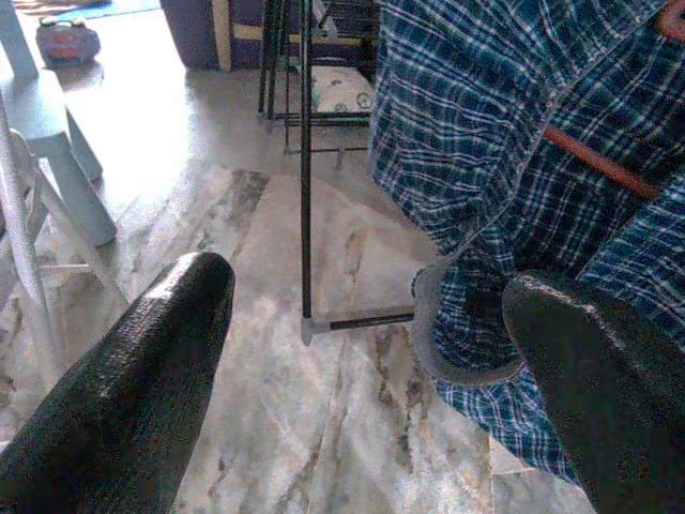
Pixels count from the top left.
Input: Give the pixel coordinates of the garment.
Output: (504, 138)
